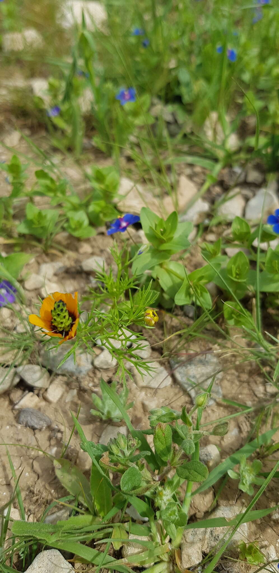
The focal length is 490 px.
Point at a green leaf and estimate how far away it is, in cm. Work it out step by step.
Position in the image: (100, 493)
Endpoints: (92, 464), (106, 514)
Size in the image = √((106 − 92)² + (514 − 464)²) = 52 px
True size ≈ 2.4 cm
Depth = focal length × true size / size in the image = 490 × 2.4 / 52 = 22.6 cm
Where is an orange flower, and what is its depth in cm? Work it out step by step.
Position in the image: (58, 316)
Endpoints: (53, 336), (64, 293)
Size in the image = √((64 − 53)² + (336 − 293)²) = 44 px
True size ≈ 2.2 cm
Depth = focal length × true size / size in the image = 490 × 2.2 / 44 = 24.5 cm
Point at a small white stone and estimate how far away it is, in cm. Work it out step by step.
Position in the image: (153, 377)
Endpoints: (134, 378), (170, 376)
Size in the image = √((170 − 134)² + (378 − 376)²) = 36 px
True size ≈ 2.0 cm
Depth = focal length × true size / size in the image = 490 × 2.0 / 36 = 27.2 cm
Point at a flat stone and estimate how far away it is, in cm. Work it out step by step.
Position in the image: (198, 375)
Endpoints: (170, 365), (218, 382)
Size in the image = √((218 − 170)² + (382 − 365)²) = 51 px
True size ≈ 2.9 cm
Depth = focal length × true size / size in the image = 490 × 2.9 / 51 = 27.9 cm
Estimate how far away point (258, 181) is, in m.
0.36
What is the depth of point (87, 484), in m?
0.24
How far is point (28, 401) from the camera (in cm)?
26.5
